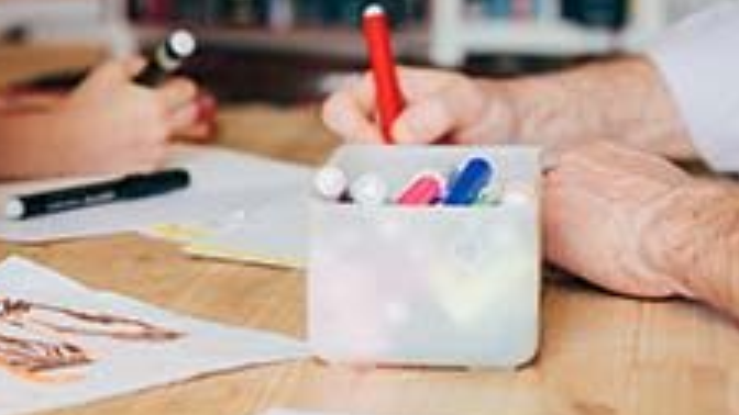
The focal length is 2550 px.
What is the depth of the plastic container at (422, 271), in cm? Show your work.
Opposite edges: (306, 256), (542, 256)
Actual span ≈ 11.5 cm
Apparent span = 542 - 306 = 236 px
Depth = focal length * actual span / apparent span = 2550 * 11.5 / 236 = 124.3 cm
